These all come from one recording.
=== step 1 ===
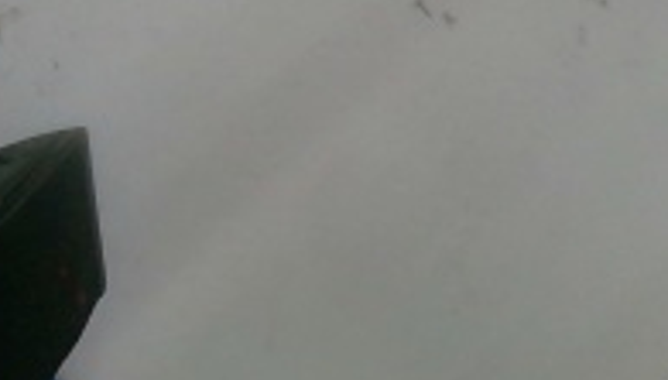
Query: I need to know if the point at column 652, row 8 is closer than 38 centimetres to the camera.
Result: yes
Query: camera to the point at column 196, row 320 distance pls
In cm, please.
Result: Close to 24.8 centimetres.
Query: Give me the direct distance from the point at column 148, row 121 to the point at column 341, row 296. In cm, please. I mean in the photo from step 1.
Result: ~8.4 centimetres
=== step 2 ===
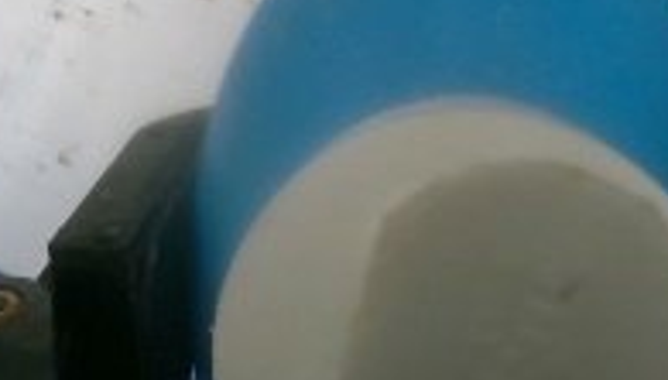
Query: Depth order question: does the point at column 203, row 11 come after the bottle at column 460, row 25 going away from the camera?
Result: yes
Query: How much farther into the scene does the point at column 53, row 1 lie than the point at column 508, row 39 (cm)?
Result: by 29.6 centimetres
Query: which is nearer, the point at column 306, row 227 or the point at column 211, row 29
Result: The point at column 306, row 227 is closer to the camera.
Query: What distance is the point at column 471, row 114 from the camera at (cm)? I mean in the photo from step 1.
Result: That's 24.0 centimetres.
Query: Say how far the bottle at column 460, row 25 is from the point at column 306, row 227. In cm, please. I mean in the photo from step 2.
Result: Around 2.7 centimetres, point to point.
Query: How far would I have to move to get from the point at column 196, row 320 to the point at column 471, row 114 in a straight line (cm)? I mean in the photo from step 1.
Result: Around 11.1 centimetres, point to point.
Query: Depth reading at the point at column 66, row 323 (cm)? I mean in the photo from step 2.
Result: The depth is 7.3 centimetres.
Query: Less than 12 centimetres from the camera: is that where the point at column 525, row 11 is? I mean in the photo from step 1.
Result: no
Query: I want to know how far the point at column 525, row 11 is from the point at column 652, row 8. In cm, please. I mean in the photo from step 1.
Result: Straight line: 4.3 centimetres.
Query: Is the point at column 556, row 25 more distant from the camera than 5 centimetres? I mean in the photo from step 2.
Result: yes
